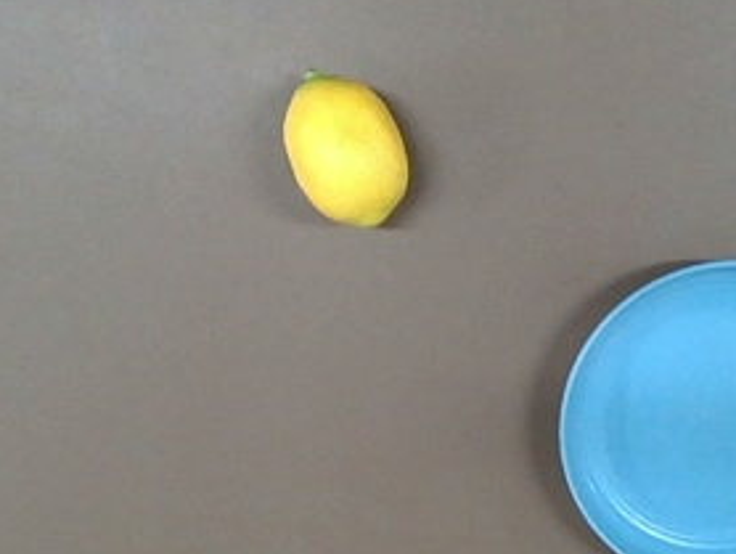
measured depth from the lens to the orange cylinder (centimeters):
Not in the image.
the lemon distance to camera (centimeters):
54
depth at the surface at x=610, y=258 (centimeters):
61
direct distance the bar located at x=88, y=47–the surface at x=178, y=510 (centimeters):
No bar in view.
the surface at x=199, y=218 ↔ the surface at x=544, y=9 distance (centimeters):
24
